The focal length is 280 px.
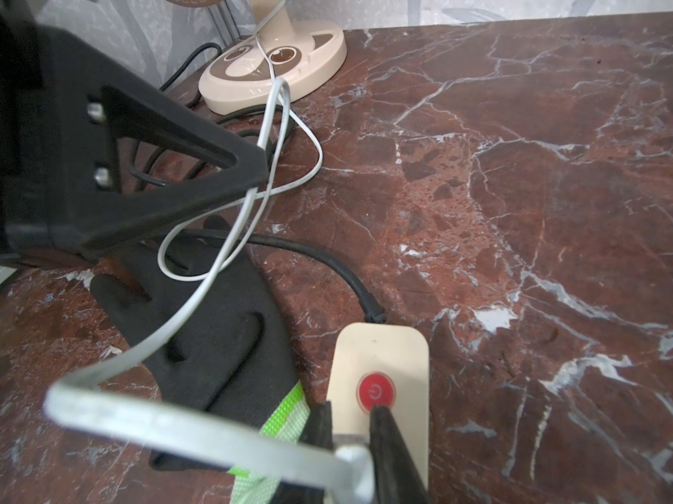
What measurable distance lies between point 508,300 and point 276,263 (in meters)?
0.160

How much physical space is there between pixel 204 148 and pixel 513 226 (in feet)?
0.626

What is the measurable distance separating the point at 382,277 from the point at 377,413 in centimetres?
11.2

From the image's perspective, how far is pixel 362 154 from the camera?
0.269m

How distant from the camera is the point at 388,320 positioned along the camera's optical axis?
17.4 cm

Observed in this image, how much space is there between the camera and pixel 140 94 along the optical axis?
0.365ft

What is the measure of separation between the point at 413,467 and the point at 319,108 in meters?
0.342

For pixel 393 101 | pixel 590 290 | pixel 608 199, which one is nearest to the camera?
pixel 590 290

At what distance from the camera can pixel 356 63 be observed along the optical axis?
1.242 feet

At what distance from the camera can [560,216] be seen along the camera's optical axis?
0.596 feet

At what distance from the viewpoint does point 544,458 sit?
0.395ft

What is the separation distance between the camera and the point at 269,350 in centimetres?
16.7

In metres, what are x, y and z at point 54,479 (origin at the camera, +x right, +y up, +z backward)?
(-0.167, -0.126, -0.174)

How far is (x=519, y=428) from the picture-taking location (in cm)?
12.8

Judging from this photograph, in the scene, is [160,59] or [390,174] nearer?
[390,174]

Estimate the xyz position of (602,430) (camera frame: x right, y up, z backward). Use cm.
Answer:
(11.8, -7.4, -12.0)

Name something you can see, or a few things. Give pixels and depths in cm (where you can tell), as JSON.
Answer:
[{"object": "white cable", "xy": [234, 235]}, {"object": "black glove", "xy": [216, 327], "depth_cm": 18.8}, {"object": "white plug", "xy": [349, 458], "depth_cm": 7.0}]

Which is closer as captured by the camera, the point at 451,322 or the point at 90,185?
the point at 90,185
